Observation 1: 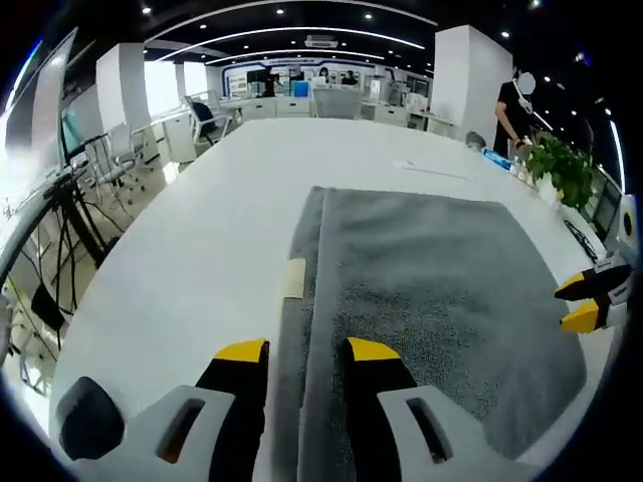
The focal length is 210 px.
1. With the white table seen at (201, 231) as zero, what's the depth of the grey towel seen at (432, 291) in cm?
about -5.8 cm
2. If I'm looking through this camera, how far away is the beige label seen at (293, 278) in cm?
about 18.2 cm
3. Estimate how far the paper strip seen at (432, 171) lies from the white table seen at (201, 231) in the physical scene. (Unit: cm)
about 46.9 cm
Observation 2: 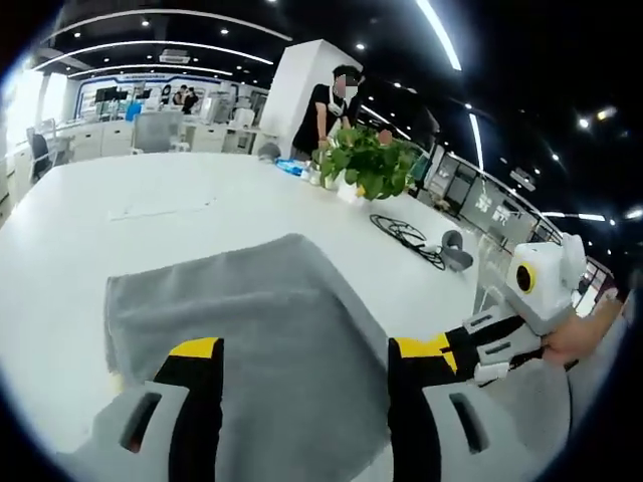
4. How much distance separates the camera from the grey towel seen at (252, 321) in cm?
about 23.8 cm
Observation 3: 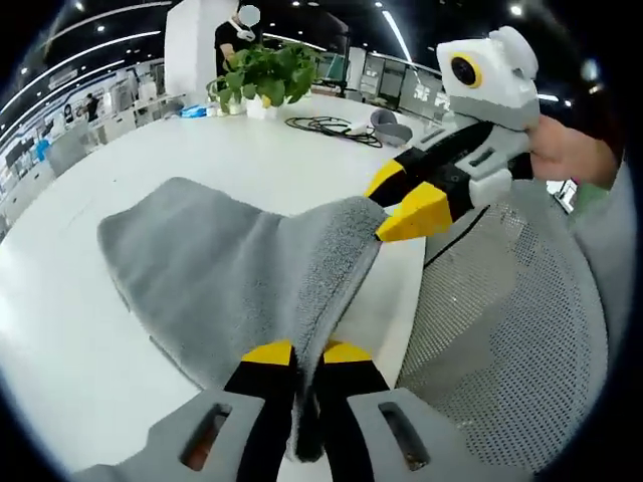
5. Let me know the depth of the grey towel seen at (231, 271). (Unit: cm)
about 18.9 cm
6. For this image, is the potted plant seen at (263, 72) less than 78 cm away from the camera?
yes
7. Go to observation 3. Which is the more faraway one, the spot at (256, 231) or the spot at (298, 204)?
the spot at (298, 204)
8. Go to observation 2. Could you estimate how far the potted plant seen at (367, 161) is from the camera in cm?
about 68.8 cm
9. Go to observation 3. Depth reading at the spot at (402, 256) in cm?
about 25.4 cm
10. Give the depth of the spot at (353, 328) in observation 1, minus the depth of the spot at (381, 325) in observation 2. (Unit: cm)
-16.4 cm
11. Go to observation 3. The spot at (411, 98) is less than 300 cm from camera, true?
no
